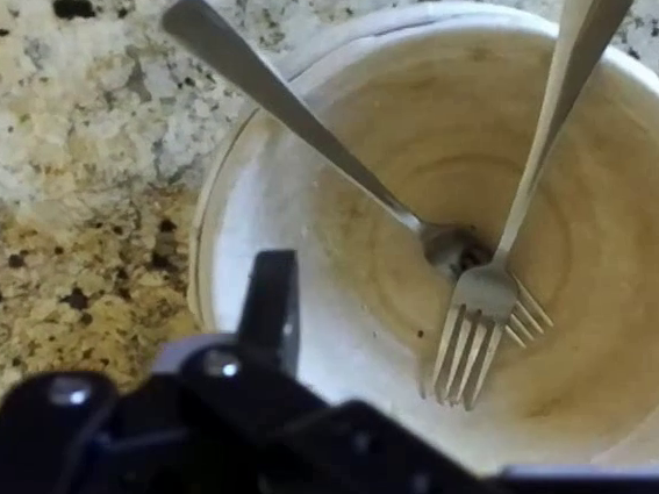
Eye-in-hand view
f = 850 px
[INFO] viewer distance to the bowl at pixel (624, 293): 359 millimetres.
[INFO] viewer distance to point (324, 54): 306 millimetres.
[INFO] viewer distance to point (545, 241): 367 millimetres.
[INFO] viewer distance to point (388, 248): 380 millimetres.
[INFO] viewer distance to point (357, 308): 389 millimetres.
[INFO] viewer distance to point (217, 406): 107 millimetres.
